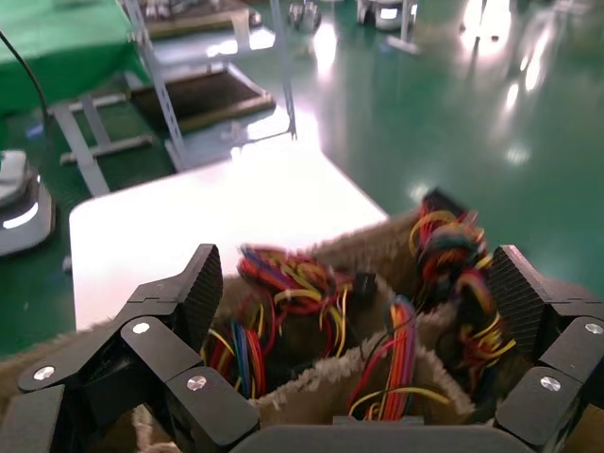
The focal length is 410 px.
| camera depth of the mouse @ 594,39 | Not visible |
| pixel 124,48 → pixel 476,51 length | 9.8 ft |
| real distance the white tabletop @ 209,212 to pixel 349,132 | 6.1 ft |
